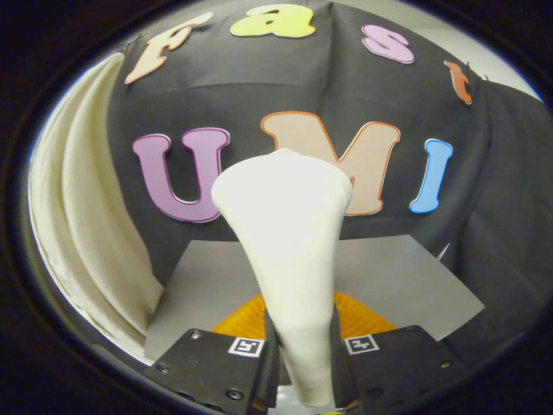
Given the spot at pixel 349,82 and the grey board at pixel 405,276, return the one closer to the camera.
the grey board at pixel 405,276

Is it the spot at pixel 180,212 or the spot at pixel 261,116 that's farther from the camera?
the spot at pixel 180,212

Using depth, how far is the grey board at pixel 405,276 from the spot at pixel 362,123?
41.1 cm

